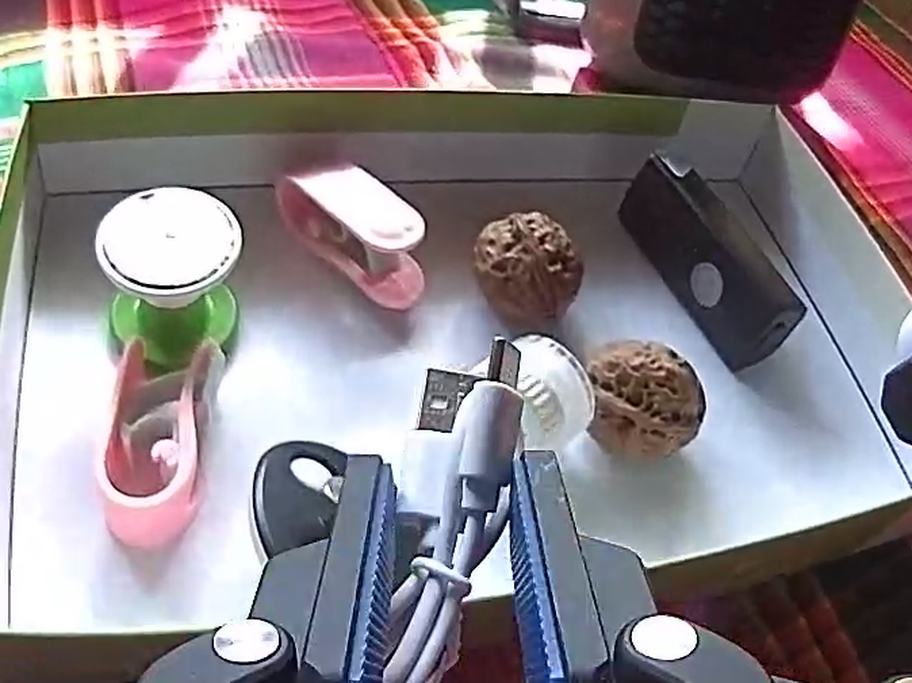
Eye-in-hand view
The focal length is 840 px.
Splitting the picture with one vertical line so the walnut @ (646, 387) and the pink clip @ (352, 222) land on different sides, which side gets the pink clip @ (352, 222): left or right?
Left.
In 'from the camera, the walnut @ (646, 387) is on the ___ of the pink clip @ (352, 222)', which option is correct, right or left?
Right.
